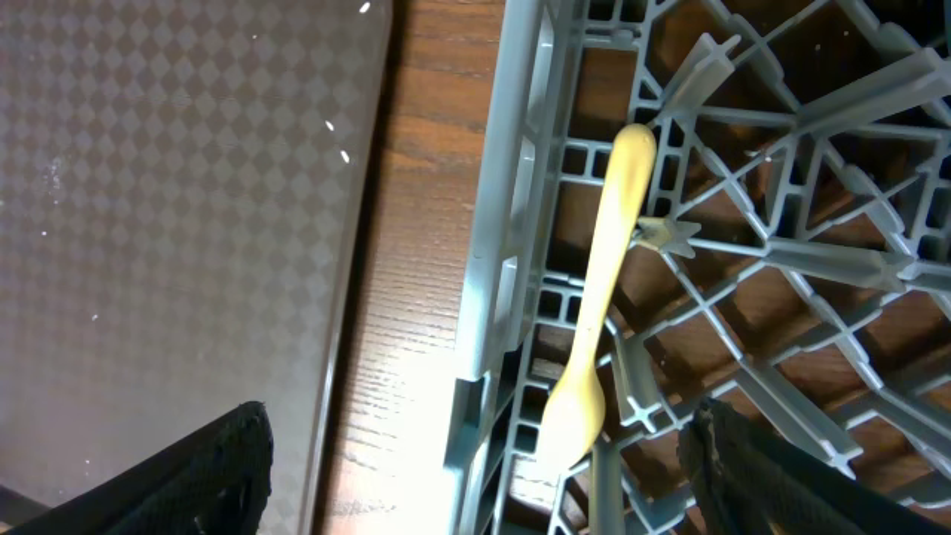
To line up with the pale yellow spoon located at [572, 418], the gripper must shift right.
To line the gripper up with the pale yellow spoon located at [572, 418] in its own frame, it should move 4.4 centimetres right and 7.6 centimetres down.
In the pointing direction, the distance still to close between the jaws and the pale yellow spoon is 9.1 centimetres.
